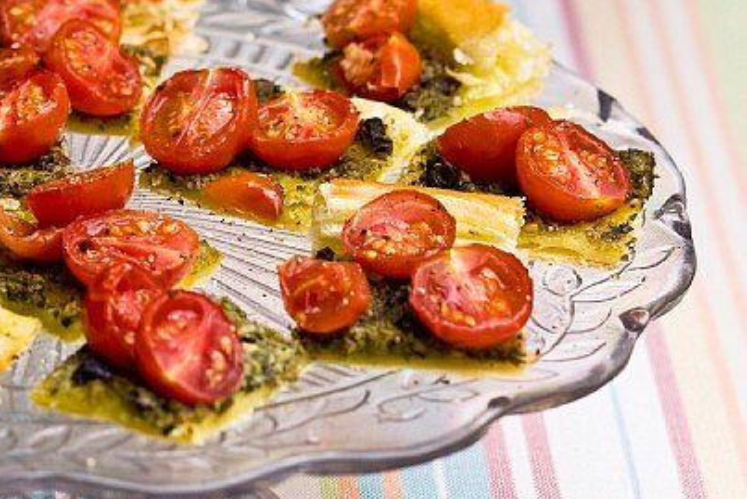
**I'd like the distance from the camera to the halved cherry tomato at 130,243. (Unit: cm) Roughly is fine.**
99

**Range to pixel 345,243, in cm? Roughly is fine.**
99

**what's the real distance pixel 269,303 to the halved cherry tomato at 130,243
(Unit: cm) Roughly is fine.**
3

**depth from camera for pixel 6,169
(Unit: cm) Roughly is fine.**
103

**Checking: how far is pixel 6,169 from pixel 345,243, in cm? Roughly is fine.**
9

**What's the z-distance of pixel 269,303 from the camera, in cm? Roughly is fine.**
99

